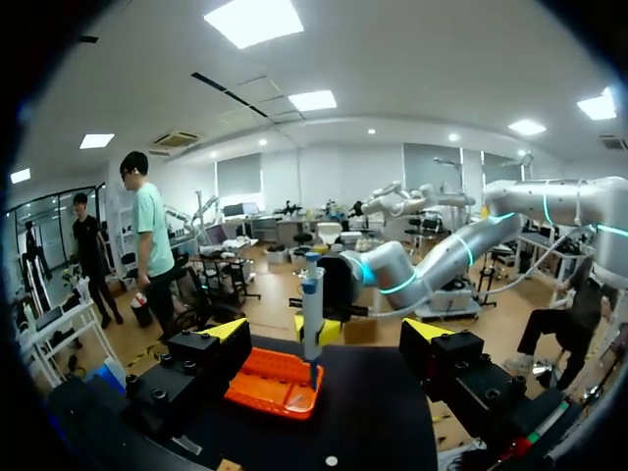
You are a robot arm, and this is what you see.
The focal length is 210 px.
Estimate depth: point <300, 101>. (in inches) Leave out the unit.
94.0
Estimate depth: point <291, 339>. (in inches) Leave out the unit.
69.6
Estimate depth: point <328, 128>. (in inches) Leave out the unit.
137.5
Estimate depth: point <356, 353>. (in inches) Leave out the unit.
23.0
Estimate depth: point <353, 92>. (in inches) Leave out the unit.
88.1
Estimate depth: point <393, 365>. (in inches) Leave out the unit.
20.2
